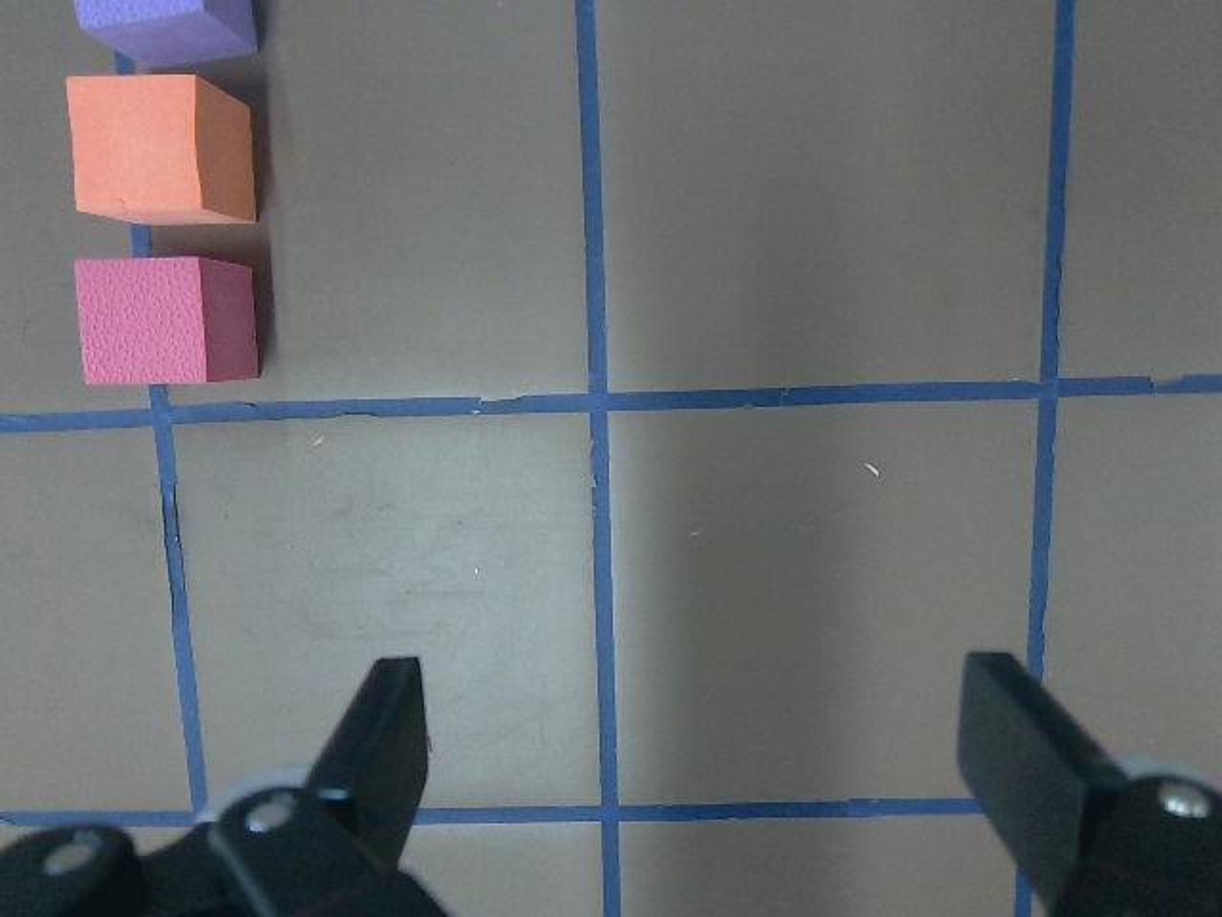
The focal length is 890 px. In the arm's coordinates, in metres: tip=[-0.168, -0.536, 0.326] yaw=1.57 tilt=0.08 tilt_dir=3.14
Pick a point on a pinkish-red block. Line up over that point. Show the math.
Pinkish-red block: at (163, 319)
Where the gripper would land: (662, 452)
Offset right in the picture ≈ -0.235 m
Offset up in the picture ≈ 0.073 m
Picture right, in the arm's axes = (cos(yaw), sin(yaw)) = (cos(1.57), sin(1.57)) = (0.001, 1.000)
Picture up, in the arm's axes = (-sin(yaw), cos(yaw)) = (-1.000, 0.001)
Move = offset right * picture right + offset up * picture up = -0.235 * (0.001, 1.000) + 0.073 * (-1.000, 0.001) = (-0.073, -0.235) m
New position = tip + move = (-0.168, -0.536) + (-0.073, -0.235) = (-0.241, -0.771) m
Distance to move = sqrt((-0.073)^2 + (-0.235)^2) = 0.246 m
Lined up before the move (within 0.02 m)? 0.246 >= 0.02, so no
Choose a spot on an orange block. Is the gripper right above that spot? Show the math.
Orange block: at (163, 157)
Where the gripper would land: (662, 452)
Offset right in the picture ≈ -0.229 m
Offset up in the picture ≈ 0.147 m
Picture right, in the arm's axes = (cos(yaw), sin(yaw)) = (cos(1.57), sin(1.57)) = (0.001, 1.000)
Picture up, in the arm's axes = (-sin(yaw), cos(yaw)) = (-1.000, 0.001)
Move = offset right * picture right + offset up * picture up = -0.229 * (0.001, 1.000) + 0.147 * (-1.000, 0.001) = (-0.147, -0.229) m
New position = tip + move = (-0.168, -0.536) + (-0.147, -0.229) = (-0.315, -0.765) m
Distance to move = sqrt((-0.147)^2 + (-0.229)^2) = 0.272 m
Lined up (within 0.02 m)? 0.272 >= 0.02, so no
